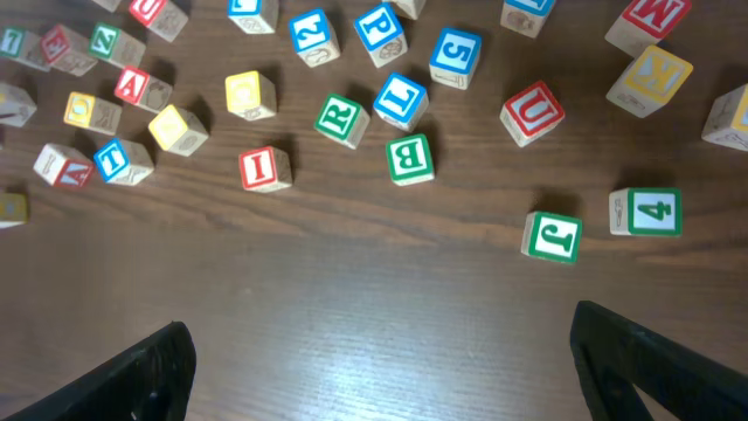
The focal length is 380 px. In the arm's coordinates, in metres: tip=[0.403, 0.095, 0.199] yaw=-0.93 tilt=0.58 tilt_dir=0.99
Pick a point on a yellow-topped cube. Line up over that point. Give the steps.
Yellow-topped cube: pixel (250, 89)
Going straight down, the gripper lands at: (430, 283)
Error right in the image ~ -0.140 m
Error up in the image ~ 0.155 m
Image right, in the arm's axes = (cos(yaw), sin(yaw)) = (cos(-0.93), sin(-0.93)) = (0.598, -0.802)
Image up, in the arm's axes = (-sin(yaw), cos(yaw)) = (0.802, 0.598)
Move = error right * image right + error up * image up = -0.140 * (0.598, -0.802) + 0.155 * (0.802, 0.598) = (0.041, 0.205) m
Goal = tip + move = (0.403, 0.095) + (0.041, 0.205) = (0.444, 0.300) m
Distance to move = sqrt(0.041**2 + 0.205**2) = 0.209 m
Lined up to begin with (within 0.02 m)? 0.209 >= 0.02, so no
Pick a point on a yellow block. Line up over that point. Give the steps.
Yellow block: pixel (658, 75)
Going straight down, the gripper lands at: (430, 283)
Error right in the image ~ 0.150 m
Error up in the image ~ 0.138 m
Image right, in the arm's axes = (cos(yaw), sin(yaw)) = (cos(-0.93), sin(-0.93)) = (0.598, -0.802)
Image up, in the arm's axes = (-sin(yaw), cos(yaw)) = (0.802, 0.598)
Move = error right * image right + error up * image up = 0.150 * (0.598, -0.802) + 0.138 * (0.802, 0.598) = (0.200, -0.038) m
Goal = tip + move = (0.403, 0.095) + (0.200, -0.038) = (0.603, 0.057) m
Distance to move = sqrt(0.200**2 + (-0.038)**2) = 0.204 m
Lined up to begin with (within 0.02 m)? 0.204 >= 0.02, so no
